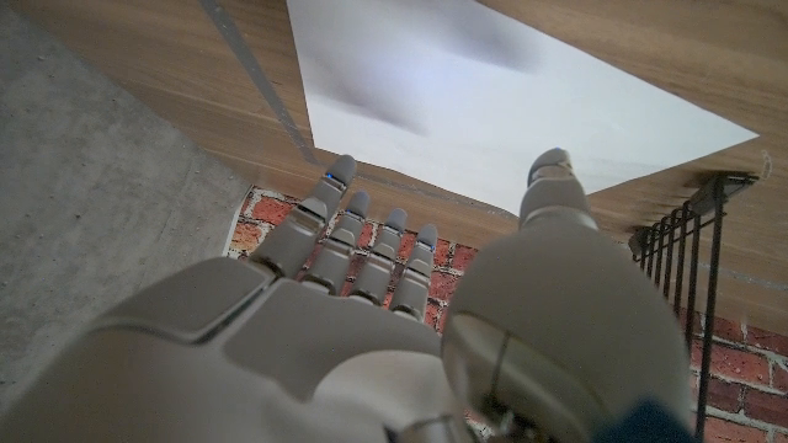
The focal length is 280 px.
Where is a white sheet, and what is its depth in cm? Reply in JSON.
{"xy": [450, 91], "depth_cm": 19.2}
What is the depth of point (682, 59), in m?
0.132
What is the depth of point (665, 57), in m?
0.133
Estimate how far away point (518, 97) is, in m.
0.180
